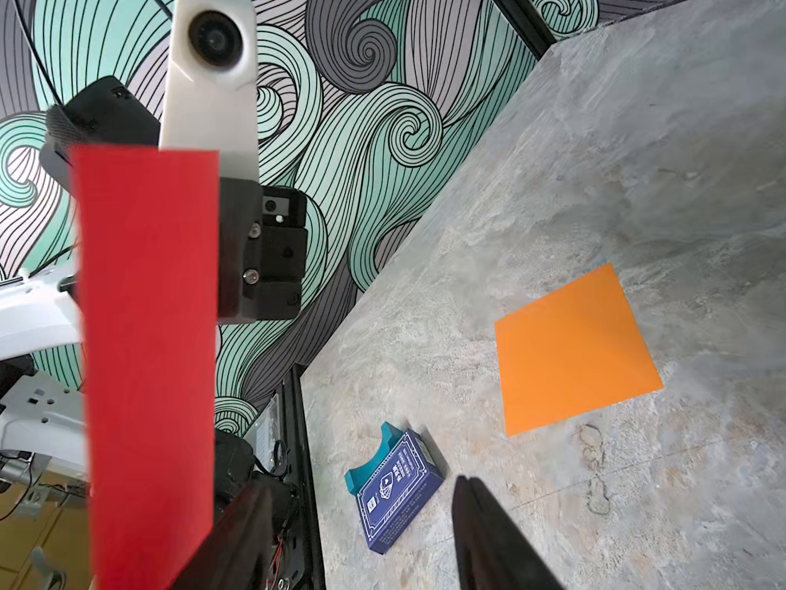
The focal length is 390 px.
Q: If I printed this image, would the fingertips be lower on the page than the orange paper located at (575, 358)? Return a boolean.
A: True.
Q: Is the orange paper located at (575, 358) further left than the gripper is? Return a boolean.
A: False
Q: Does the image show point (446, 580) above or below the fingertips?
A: Below.
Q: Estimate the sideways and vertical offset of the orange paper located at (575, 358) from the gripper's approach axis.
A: 17.1 cm to the right and 9.5 cm down.
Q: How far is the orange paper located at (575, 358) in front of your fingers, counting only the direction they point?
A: 18.7 cm.
